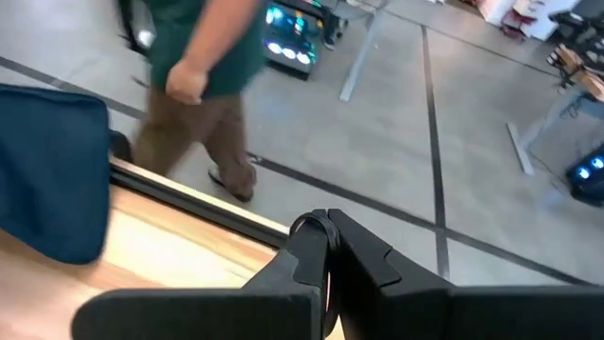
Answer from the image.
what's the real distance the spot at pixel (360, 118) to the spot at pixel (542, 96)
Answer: ~2.83 m.
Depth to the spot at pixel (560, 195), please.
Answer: ~2.47 m.
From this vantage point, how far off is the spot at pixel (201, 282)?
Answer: ~0.38 m.
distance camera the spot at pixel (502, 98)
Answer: ~3.43 m.
